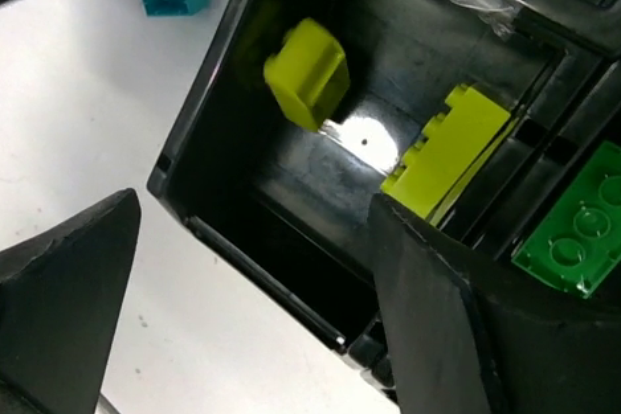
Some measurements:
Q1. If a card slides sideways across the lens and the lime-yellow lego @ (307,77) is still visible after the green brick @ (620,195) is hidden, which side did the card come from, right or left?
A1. right

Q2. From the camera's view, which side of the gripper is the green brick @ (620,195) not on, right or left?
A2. left

